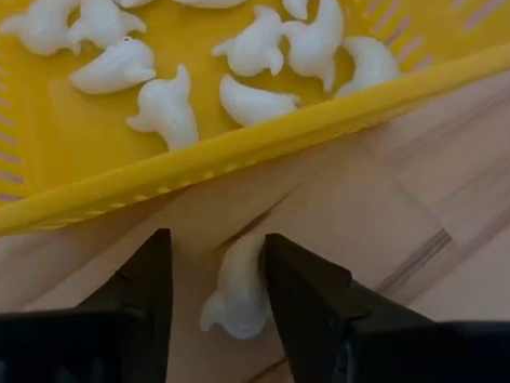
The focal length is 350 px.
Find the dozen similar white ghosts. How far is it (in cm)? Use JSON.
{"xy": [164, 105], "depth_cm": 10.3}
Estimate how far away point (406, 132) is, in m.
0.105
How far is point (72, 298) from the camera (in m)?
0.099
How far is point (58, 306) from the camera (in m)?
0.100
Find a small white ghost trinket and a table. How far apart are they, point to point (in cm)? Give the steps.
Small white ghost trinket: at (235, 288), depth ≈ 9.7 cm
Table: at (461, 211), depth ≈ 10.0 cm
Difference across the image ≈ 6.9 cm
Depth difference = 10.0 − 9.7 = 0.3 cm
Distance = √(difference across the image² + depth difference²) = √(6.9² + 0.3²) = 6.9 cm
